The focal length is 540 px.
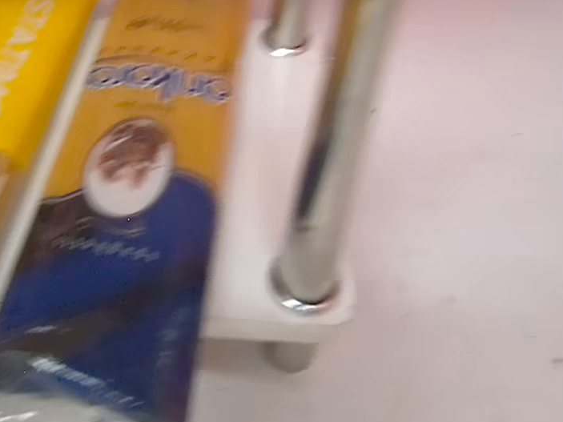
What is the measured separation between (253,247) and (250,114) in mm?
83

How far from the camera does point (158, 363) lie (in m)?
0.19

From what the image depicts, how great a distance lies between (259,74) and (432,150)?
5.42 inches

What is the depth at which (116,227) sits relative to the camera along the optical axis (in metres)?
0.22

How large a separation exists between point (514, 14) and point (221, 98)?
12.99 inches

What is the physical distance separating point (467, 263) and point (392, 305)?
5.5 centimetres

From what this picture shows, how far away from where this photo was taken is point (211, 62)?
287mm

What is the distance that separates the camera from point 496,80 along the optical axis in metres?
0.44

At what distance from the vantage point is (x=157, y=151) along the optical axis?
0.24 metres

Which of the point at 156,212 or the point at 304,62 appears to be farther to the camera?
the point at 304,62

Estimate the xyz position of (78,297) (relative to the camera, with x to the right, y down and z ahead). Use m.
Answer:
(-0.078, 0.031, 0.197)

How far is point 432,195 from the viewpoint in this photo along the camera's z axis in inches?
14.40

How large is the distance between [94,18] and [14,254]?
169mm

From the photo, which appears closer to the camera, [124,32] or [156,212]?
[156,212]

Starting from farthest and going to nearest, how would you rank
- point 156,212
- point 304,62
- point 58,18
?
1. point 304,62
2. point 58,18
3. point 156,212

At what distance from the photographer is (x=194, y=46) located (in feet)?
0.95

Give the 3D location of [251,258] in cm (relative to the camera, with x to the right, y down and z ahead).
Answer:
(-1.6, 1.9, 24.6)

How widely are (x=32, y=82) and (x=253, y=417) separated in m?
0.20

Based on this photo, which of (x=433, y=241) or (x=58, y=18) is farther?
(x=433, y=241)

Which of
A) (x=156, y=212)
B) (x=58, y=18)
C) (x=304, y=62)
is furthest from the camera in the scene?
(x=304, y=62)

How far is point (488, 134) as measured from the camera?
403mm

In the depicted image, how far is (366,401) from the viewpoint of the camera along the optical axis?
0.934 ft

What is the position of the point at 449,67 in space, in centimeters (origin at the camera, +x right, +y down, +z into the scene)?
(12.4, -10.6, 44.4)
